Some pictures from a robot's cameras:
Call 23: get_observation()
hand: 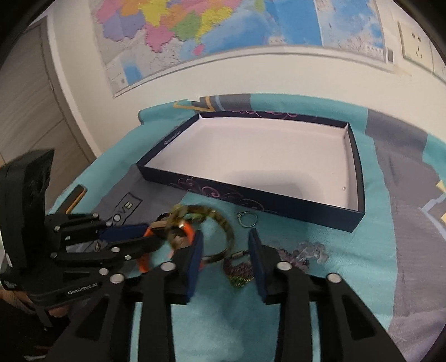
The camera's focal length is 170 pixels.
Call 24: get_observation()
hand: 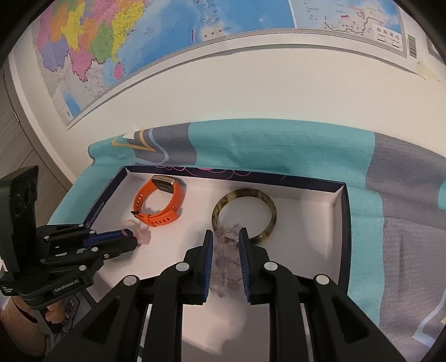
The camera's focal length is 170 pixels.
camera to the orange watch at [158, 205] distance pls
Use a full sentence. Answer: Seen from the camera, the orange watch at [158, 205] lies at a depth of 8.0 inches.
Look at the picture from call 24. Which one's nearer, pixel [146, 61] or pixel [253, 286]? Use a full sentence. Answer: Between pixel [146, 61] and pixel [253, 286], the one closer to the camera is pixel [253, 286].
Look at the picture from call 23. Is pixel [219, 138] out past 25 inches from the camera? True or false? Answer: false
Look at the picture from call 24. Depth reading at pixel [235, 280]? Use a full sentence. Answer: Looking through the camera, pixel [235, 280] is about 5.0 inches away.
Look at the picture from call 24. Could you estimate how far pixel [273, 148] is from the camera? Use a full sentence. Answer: Pixel [273, 148] has a depth from the camera of 7.9 inches.
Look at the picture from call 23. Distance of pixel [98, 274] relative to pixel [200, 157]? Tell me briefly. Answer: Straight-line distance, pixel [200, 157] to pixel [98, 274]: 8.6 inches.
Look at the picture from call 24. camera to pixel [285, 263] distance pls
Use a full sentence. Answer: The camera depth at pixel [285, 263] is 4.9 inches.
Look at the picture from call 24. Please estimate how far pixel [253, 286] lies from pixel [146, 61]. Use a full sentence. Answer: A straight line from pixel [253, 286] to pixel [146, 61] would be 11.4 inches long.
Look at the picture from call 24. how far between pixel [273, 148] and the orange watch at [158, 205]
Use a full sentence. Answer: Taking depth into account, pixel [273, 148] and the orange watch at [158, 205] are 6.3 inches apart.
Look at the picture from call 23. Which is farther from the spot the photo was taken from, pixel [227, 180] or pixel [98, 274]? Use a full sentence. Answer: Comparing pixel [98, 274] and pixel [227, 180], the more distant object is pixel [227, 180].
